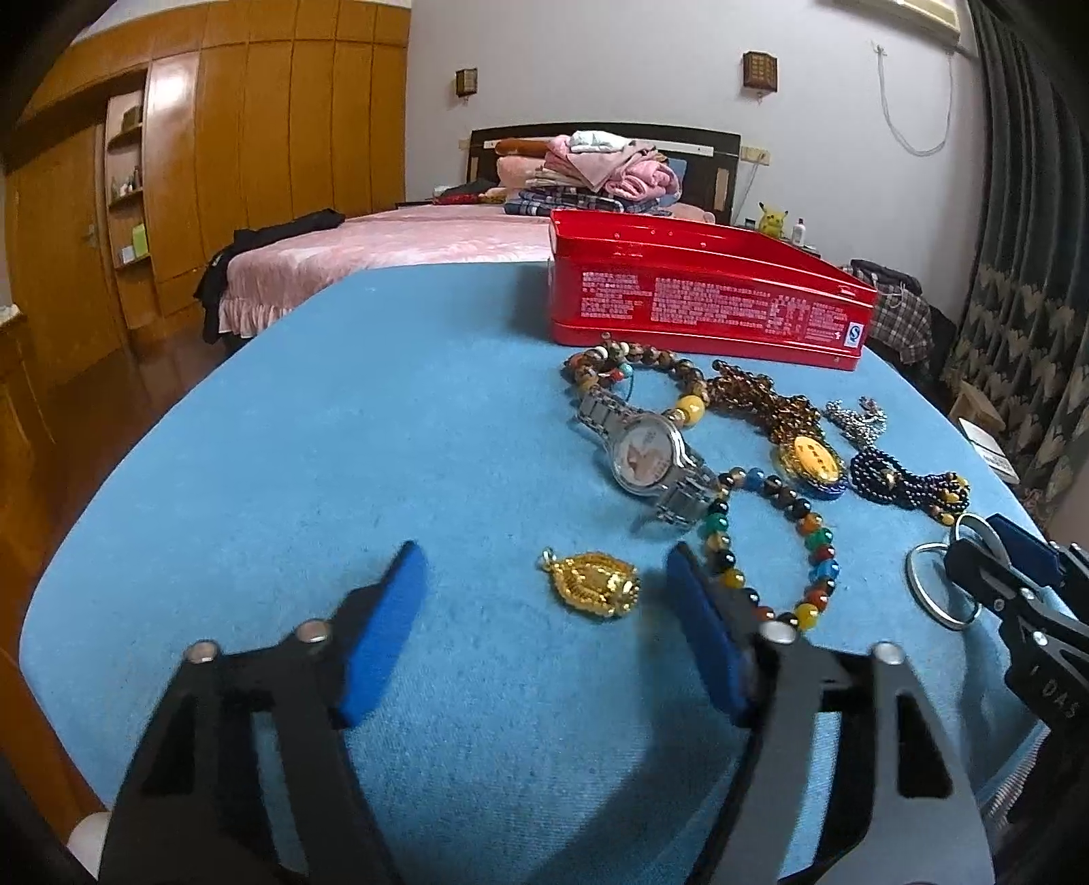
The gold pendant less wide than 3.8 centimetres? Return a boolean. True
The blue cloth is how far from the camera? Approximately 18.1 centimetres.
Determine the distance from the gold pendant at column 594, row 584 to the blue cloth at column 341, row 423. Approximately 13.9 centimetres.
